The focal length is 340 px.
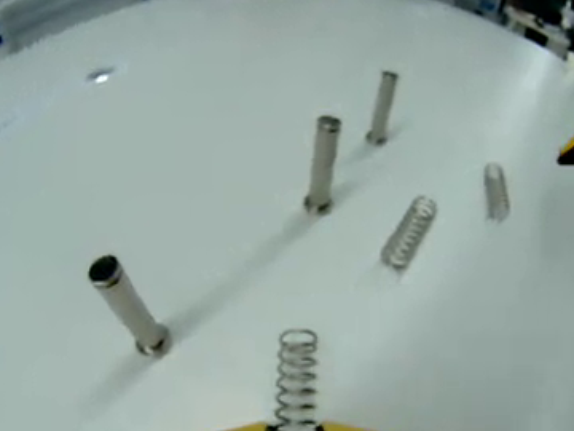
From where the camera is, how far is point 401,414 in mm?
118

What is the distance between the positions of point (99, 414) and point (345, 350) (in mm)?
113

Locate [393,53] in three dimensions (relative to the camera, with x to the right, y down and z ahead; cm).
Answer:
(15.2, -24.3, 44.2)

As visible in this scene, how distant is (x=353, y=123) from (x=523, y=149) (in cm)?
19.0

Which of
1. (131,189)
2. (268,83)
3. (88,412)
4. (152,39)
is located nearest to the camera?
(88,412)

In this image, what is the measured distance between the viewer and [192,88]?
0.314 meters

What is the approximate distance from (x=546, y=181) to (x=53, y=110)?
1.672 feet

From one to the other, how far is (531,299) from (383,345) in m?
0.107

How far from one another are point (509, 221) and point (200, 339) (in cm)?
21.6

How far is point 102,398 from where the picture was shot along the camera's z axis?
11.5 centimetres

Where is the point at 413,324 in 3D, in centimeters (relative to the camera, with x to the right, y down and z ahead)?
(6.1, 5.1, 14.9)

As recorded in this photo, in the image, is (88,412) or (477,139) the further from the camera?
(477,139)

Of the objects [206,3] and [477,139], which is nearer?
[477,139]

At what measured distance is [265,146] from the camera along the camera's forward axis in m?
0.243

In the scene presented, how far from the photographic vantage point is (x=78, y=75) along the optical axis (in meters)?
0.372

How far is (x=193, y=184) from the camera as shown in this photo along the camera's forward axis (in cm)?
21.1

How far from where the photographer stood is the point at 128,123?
26.8cm

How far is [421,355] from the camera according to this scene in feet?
0.452

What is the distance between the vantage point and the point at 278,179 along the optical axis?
0.217 meters

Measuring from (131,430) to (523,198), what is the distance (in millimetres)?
302

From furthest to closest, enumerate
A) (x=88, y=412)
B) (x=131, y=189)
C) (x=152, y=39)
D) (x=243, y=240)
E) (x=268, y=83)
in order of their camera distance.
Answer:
1. (x=152, y=39)
2. (x=268, y=83)
3. (x=131, y=189)
4. (x=243, y=240)
5. (x=88, y=412)

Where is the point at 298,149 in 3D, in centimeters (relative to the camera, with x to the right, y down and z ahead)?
(0.9, -4.8, 24.2)

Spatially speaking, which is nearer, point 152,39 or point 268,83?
point 268,83
